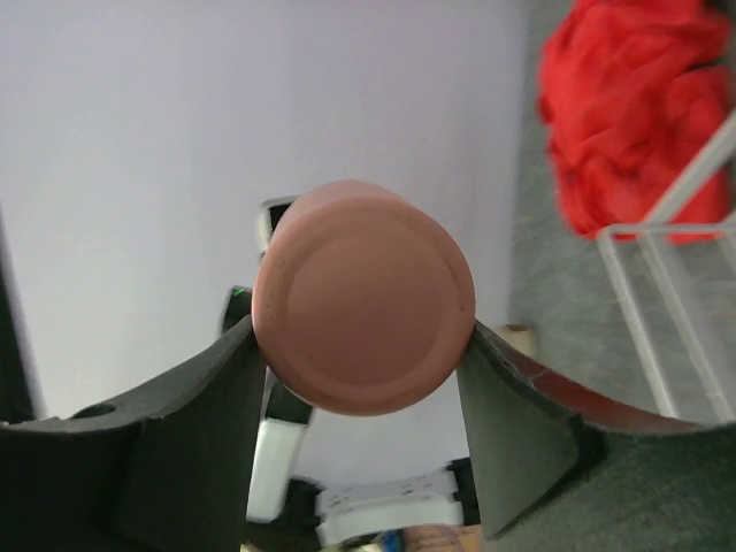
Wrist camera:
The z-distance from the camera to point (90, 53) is 0.742 meters.
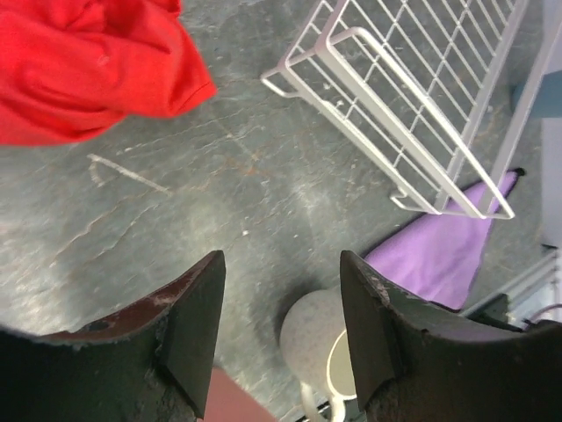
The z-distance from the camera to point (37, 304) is 0.253 meters.
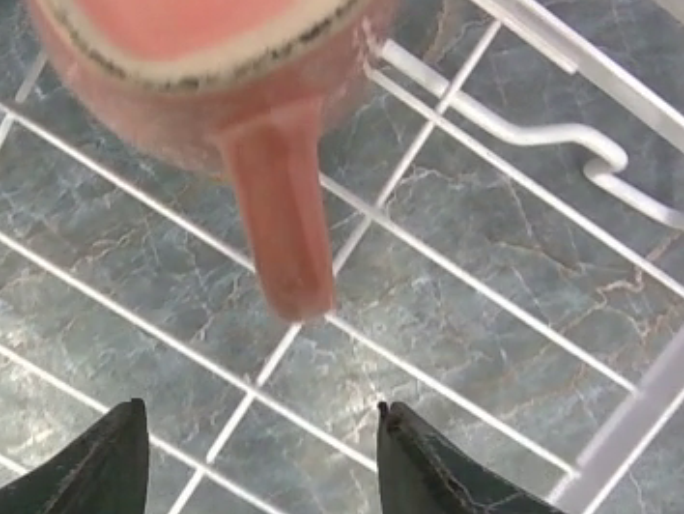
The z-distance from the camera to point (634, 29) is 0.231 meters.
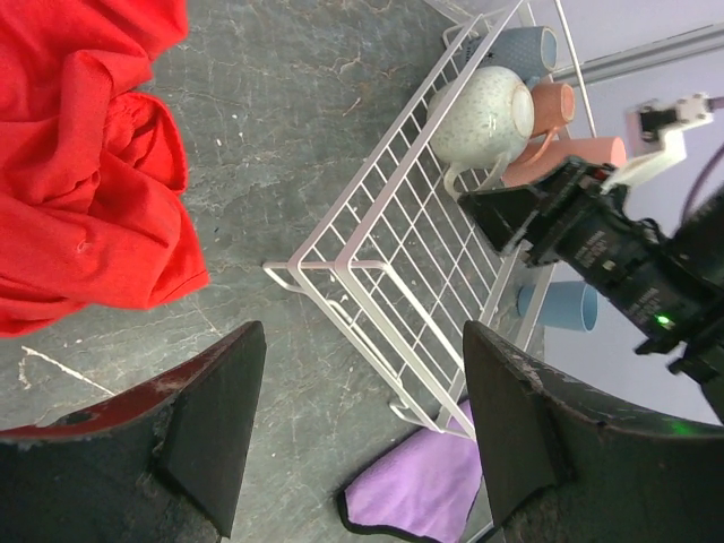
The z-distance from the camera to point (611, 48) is 0.713 meters.
